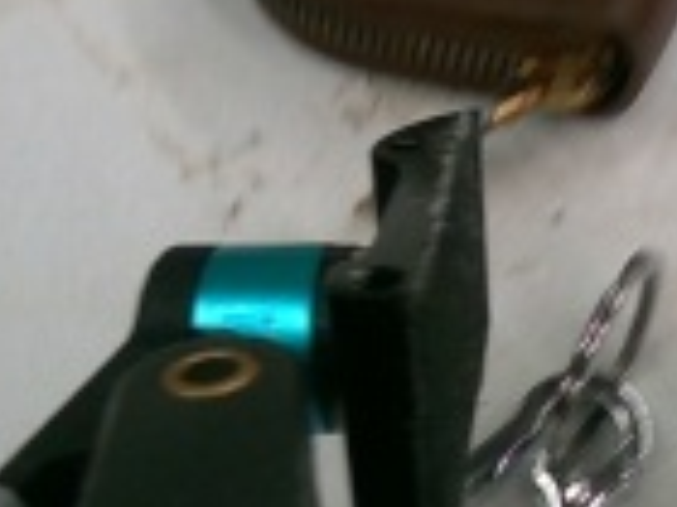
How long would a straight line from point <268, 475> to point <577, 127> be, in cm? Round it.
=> 11 cm.
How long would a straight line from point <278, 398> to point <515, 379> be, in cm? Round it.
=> 8 cm.
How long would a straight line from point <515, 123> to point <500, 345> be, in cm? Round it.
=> 4 cm.
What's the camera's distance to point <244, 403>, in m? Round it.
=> 0.08 m.
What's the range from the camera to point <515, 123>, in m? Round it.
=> 0.17 m.
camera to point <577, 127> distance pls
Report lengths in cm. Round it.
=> 17 cm.
